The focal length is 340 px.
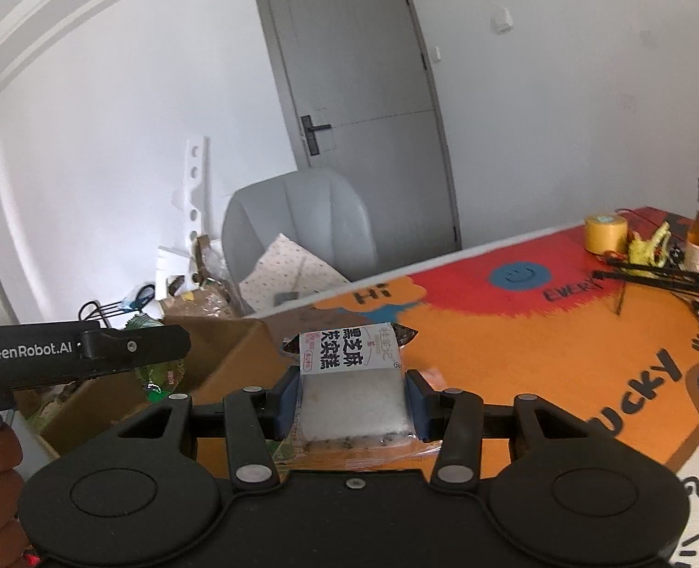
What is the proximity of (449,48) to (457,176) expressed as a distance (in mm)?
748

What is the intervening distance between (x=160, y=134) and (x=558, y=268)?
196.1 centimetres

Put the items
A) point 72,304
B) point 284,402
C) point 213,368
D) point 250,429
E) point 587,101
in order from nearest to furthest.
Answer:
point 250,429 → point 284,402 → point 213,368 → point 587,101 → point 72,304

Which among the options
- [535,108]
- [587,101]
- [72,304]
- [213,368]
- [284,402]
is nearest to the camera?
[284,402]

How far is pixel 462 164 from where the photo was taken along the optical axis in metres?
1.746

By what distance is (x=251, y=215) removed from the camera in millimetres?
1059

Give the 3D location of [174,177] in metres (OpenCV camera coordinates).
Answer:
(-0.983, -0.599, 1.688)

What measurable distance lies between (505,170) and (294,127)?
110.2 cm

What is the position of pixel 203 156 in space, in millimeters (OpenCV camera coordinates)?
(-790, -689, 1651)

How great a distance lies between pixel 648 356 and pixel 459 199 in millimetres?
1818

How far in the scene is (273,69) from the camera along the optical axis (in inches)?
61.69

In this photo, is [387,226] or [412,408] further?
[387,226]

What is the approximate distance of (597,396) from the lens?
229 mm

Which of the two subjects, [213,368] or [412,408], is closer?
[412,408]

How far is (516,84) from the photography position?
3.350 ft

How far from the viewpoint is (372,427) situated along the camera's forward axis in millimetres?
110

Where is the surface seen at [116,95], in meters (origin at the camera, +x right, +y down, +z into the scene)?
(-1.359, -1.108, 1.433)

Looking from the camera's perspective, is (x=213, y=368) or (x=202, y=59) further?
(x=202, y=59)

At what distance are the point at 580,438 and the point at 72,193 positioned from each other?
7.988 feet

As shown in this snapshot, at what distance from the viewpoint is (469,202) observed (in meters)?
1.802

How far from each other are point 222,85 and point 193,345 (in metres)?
1.751

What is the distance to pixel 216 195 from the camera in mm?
1771

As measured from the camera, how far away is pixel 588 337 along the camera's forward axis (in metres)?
0.298
